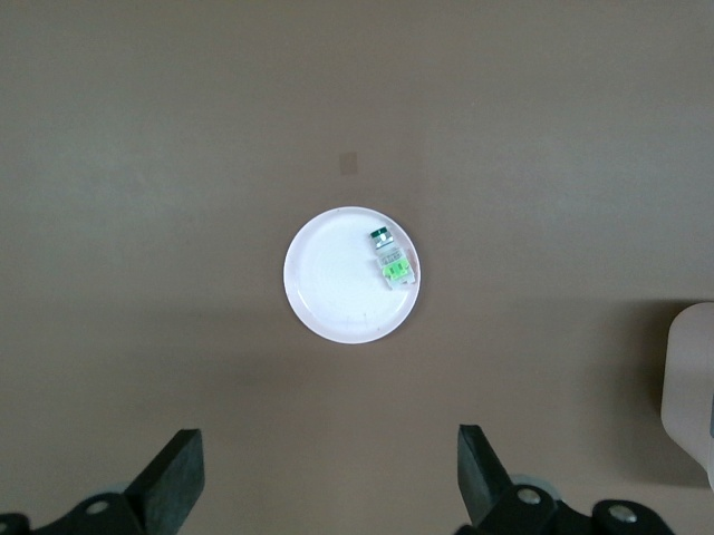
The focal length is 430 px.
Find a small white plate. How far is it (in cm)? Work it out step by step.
Position in the image: (340, 295)
Edge pixels: (283, 275), (420, 275)
Size in the image = 420 - 283 = 137 px
Real size: about 18.6 cm
Depth = focal length * real size / size in the image = 430 * 18.6 / 137 = 58.4 cm
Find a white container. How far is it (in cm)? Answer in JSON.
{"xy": [687, 396], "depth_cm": 51.4}
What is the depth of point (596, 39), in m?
0.55
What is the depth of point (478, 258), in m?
0.58
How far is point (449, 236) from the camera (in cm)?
58.5
